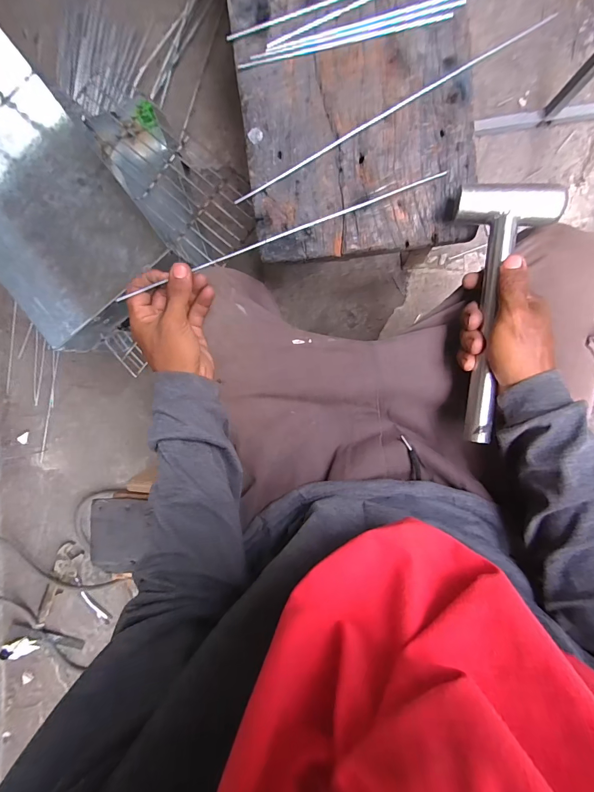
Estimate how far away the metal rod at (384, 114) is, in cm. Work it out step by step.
Edge pixels: (234, 204), (556, 14)
Physical size ≈ 39.9 cm
Apparent size = √((556 - 234)² + (204 - 14)²) = 374 px
Focal length ≈ 360 px
Depth = focal length · physical size / apparent size = 360 · 39.9 / 374 = 38.4 cm
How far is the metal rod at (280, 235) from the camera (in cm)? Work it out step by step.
Edge pixels: (116, 300), (447, 172)
Physical size ≈ 39.8 cm
Apparent size = √((447 - 116)² + (300 - 172)²) = 355 px
Depth = focal length · physical size / apparent size = 360 · 39.8 / 355 = 40.4 cm
